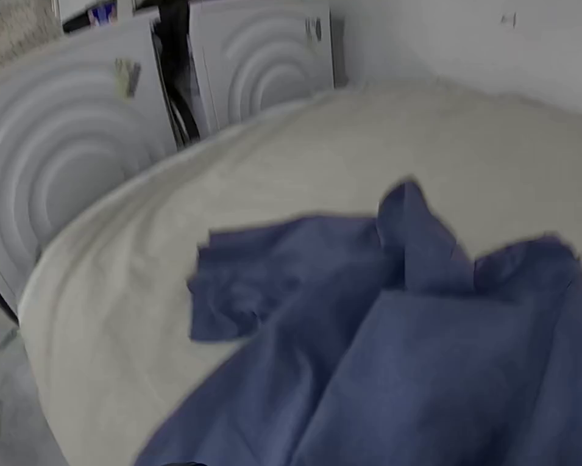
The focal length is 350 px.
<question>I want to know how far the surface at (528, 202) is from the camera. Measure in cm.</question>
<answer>around 33.2 cm</answer>
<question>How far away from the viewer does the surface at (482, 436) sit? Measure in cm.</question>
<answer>around 13.2 cm</answer>
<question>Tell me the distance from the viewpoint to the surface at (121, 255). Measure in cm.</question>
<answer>around 40.3 cm</answer>
